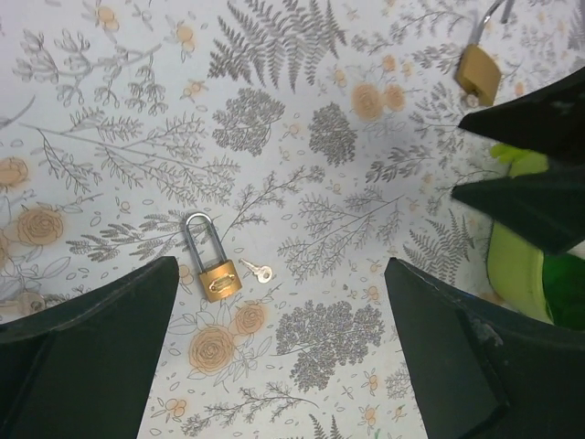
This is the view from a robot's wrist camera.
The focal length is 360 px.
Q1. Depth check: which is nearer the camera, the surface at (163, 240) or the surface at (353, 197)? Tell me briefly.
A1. It looks like the surface at (163, 240) is nearer.

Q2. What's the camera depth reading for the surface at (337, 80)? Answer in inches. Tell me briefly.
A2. I'd say 14.3 inches.

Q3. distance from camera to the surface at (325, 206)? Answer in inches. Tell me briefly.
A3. Its depth is about 14.0 inches.

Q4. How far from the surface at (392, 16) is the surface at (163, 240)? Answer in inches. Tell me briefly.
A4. Around 13.6 inches.

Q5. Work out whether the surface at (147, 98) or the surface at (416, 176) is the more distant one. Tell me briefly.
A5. The surface at (416, 176), it's more distant.

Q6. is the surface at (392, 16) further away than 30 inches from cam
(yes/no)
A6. No

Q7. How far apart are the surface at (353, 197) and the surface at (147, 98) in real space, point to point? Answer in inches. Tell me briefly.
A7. Around 8.4 inches.

